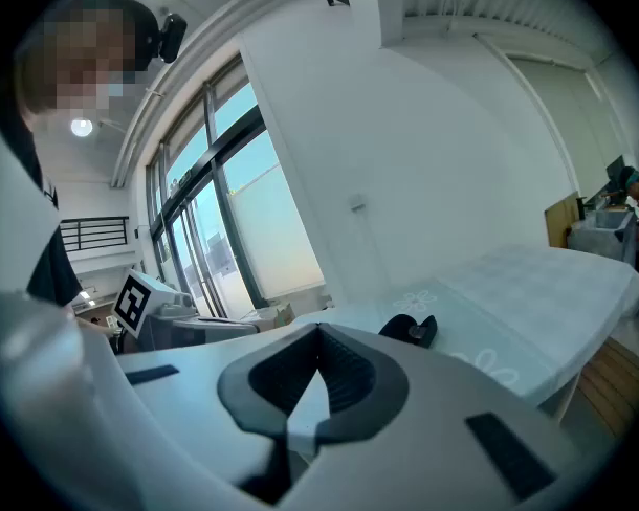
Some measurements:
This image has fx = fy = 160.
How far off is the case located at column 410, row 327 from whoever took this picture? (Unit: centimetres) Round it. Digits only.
37

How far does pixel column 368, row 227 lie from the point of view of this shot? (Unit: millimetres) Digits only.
895

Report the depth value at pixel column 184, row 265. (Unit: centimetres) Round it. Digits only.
204

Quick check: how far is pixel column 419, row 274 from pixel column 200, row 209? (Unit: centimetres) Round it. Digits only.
246

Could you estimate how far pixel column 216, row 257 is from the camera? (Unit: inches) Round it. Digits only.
69

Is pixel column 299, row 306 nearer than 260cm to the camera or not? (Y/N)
Y.

